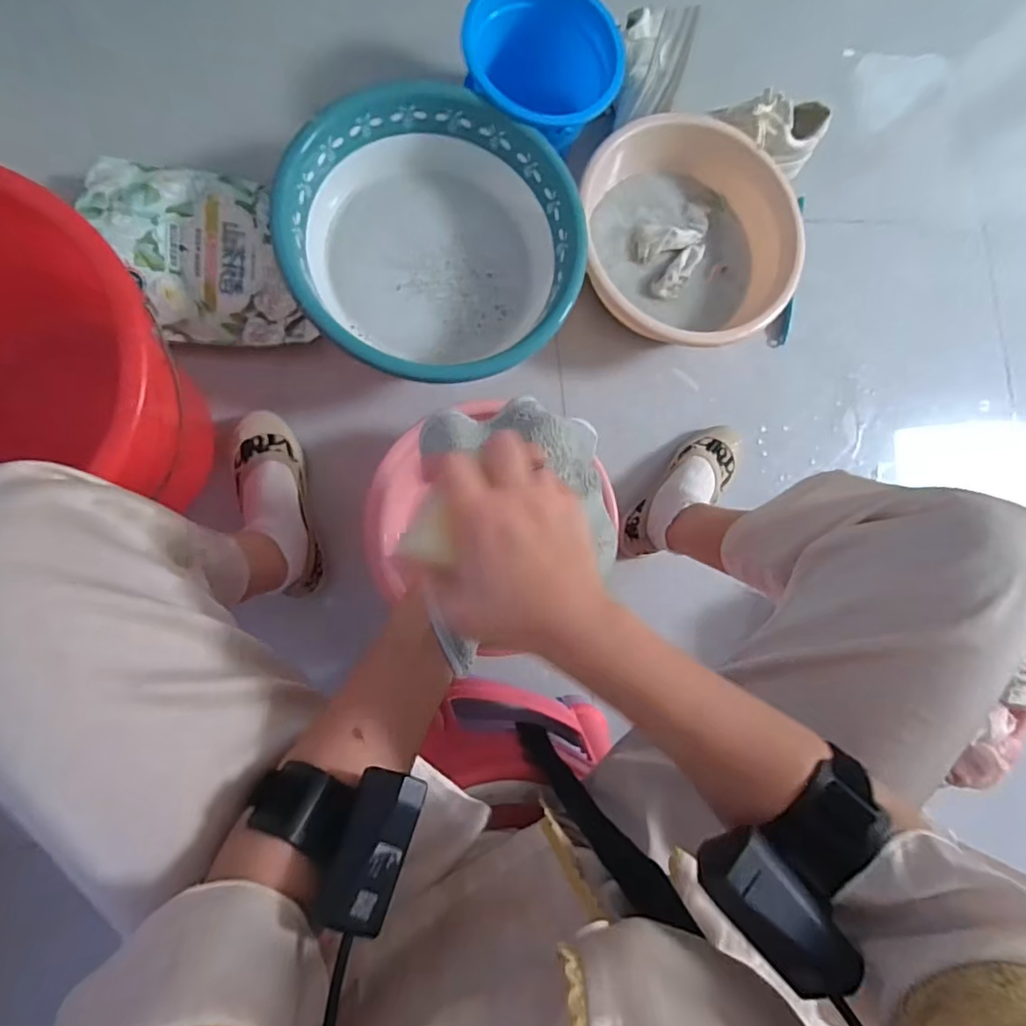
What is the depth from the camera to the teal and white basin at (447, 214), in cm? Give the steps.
Edge pixels: (271, 232), (586, 232)
Actual span across the view ~ 40.4 cm
Span in the image = 586 - 271 = 315 px
Focal length ~ 560 px
Distance = focal length * actual span / span in the image = 560 * 40.4 / 315 = 71.8 cm
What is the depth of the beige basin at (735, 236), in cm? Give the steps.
Edge pixels: (692, 114), (692, 347)
Actual span across the view ~ 33.3 cm
Span in the image = 347 - 114 = 233 px
Distance = focal length * actual span / span in the image = 560 * 33.3 / 233 = 80.0 cm
